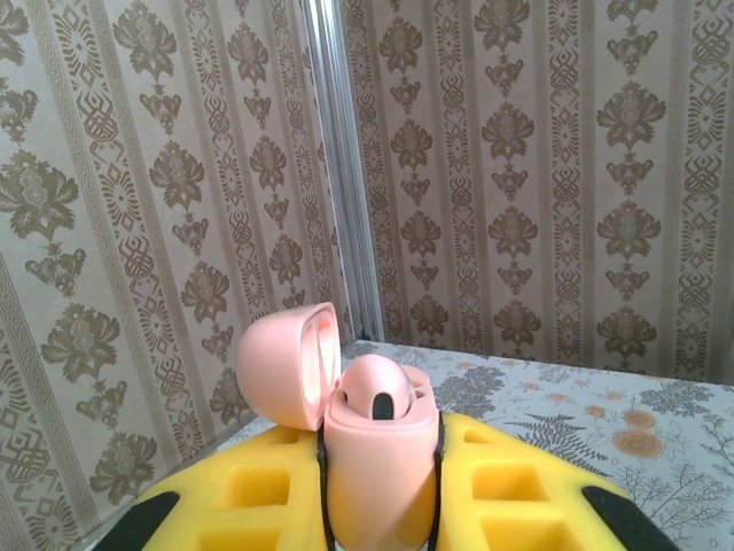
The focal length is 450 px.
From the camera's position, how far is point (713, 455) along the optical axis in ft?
1.26

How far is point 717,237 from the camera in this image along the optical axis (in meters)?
0.50

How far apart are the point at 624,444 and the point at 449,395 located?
0.615 ft

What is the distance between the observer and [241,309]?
22.46 inches

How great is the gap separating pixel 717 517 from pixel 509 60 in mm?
511

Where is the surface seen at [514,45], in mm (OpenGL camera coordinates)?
(178, 286, -550)

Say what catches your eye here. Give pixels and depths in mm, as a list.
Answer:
- pale pink charging case (381, 471): 68 mm

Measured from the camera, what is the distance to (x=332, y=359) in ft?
0.30

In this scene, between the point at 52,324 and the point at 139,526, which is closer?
the point at 139,526

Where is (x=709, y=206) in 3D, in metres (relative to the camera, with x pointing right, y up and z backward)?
(0.378, 0.078, -0.494)

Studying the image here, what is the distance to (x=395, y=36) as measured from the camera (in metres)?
0.62

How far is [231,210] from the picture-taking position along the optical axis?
21.72 inches

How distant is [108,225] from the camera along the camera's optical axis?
42.7cm

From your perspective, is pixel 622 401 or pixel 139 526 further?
pixel 622 401

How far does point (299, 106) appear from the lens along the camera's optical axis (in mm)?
649

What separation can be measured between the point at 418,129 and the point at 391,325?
0.33 m

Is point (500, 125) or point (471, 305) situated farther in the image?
point (471, 305)

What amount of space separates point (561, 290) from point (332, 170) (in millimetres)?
386
